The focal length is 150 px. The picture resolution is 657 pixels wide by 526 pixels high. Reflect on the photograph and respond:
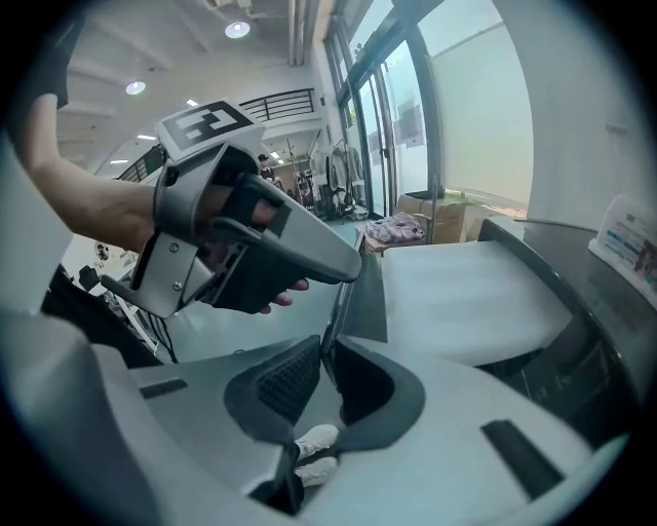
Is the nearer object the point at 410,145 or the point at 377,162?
the point at 410,145

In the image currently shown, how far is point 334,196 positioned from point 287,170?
205.3 cm

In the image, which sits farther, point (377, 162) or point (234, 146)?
point (377, 162)

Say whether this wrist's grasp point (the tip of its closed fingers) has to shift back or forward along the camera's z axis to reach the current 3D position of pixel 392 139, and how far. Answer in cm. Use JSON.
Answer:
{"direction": "forward", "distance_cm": 151.2}

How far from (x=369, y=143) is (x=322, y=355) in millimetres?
3055

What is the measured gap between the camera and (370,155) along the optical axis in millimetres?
2336

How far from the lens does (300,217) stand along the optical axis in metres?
0.10

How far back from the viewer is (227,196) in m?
0.10

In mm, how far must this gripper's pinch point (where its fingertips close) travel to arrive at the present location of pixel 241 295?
74

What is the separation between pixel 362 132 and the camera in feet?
7.24

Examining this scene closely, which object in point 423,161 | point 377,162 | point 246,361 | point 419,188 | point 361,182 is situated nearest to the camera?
point 246,361

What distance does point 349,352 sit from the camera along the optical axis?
2.54 inches

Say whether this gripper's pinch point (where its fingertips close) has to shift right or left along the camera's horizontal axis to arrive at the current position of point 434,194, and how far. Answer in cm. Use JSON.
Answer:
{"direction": "right", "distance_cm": 50.9}

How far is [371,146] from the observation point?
2.19 metres

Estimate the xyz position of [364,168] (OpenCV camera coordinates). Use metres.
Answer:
(0.704, -1.681, 2.545)

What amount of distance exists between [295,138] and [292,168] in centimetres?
95.4

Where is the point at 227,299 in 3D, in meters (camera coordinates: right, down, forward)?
(-0.091, 0.036, 0.125)

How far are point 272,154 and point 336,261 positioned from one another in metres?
5.29

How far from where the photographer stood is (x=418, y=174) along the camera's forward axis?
1449mm

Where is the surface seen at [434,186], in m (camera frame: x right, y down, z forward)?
(0.496, -0.339, 0.581)

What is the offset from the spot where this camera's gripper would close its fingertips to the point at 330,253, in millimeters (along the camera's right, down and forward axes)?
(9, -58, 2)

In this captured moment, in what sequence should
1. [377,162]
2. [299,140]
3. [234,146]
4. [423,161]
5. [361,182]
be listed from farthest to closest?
1. [299,140]
2. [361,182]
3. [377,162]
4. [423,161]
5. [234,146]

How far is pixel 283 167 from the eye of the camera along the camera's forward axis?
13.166 ft

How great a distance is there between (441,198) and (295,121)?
440.5cm

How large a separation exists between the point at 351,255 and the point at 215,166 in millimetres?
113

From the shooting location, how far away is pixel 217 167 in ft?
0.27
